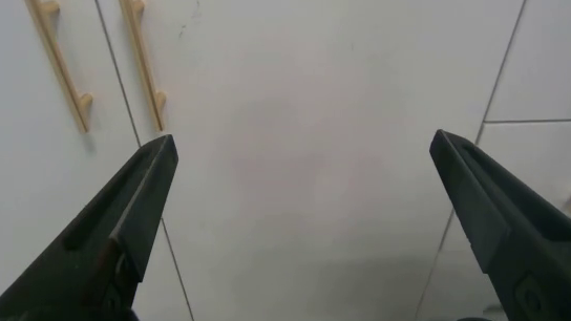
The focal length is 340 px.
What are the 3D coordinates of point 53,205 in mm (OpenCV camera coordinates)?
(-309, 59, 444)

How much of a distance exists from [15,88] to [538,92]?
0.559 metres

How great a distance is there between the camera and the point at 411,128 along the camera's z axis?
0.391m

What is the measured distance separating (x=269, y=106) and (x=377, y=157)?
5.76 inches

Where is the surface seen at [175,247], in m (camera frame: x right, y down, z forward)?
(-0.162, 0.128, 0.501)

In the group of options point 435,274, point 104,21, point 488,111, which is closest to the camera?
point 104,21

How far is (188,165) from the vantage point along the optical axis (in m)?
0.414

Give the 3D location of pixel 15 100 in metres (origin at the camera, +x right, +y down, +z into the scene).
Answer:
(-0.289, -0.065, 0.356)

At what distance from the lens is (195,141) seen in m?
0.394

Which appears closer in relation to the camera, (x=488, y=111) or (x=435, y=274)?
(x=488, y=111)

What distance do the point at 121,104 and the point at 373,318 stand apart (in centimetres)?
55.4

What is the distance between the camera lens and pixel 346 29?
0.326 meters

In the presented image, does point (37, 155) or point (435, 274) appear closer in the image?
point (37, 155)

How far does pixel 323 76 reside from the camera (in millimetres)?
352

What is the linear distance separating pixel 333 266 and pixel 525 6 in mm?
408

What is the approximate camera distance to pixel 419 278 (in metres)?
0.556

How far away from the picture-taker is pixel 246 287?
22.28 inches

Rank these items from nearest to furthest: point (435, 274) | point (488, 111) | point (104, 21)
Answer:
point (104, 21), point (488, 111), point (435, 274)

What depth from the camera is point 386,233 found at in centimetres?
49.2

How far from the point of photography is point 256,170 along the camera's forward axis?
422 millimetres

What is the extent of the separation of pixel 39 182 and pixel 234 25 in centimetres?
32.0

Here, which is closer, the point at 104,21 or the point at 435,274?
the point at 104,21

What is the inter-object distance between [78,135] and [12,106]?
0.230 ft
